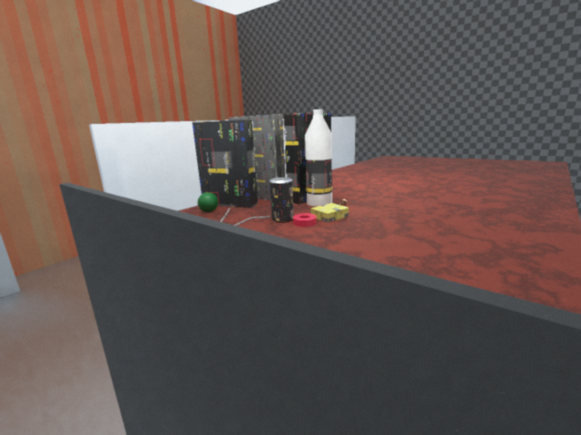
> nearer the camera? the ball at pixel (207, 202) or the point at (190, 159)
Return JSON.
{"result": "ball at pixel (207, 202)"}
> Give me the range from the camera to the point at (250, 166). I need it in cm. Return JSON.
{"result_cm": 102.5}
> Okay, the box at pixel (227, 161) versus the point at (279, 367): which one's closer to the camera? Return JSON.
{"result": "point at (279, 367)"}
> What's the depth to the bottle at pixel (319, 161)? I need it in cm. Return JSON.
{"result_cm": 100.0}
